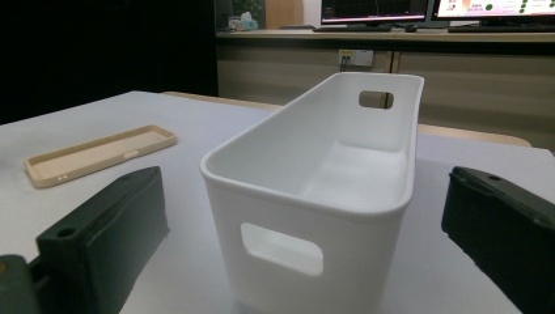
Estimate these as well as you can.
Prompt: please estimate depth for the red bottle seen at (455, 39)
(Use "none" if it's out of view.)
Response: none

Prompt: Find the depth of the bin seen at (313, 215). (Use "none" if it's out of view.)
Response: ~113 mm.

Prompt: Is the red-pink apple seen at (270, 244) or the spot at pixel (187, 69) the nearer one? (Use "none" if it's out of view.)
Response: none

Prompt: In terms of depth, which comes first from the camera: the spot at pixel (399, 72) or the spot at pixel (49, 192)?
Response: The spot at pixel (49, 192).

